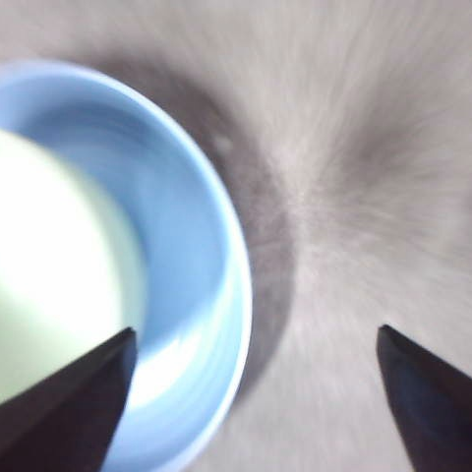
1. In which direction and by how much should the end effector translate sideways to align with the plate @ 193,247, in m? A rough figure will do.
0.03 meters to the left
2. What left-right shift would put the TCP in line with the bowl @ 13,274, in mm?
113 millimeters to the left
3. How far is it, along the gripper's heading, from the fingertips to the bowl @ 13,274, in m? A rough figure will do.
roughly 0.08 meters
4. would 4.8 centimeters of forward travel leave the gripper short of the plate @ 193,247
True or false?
true
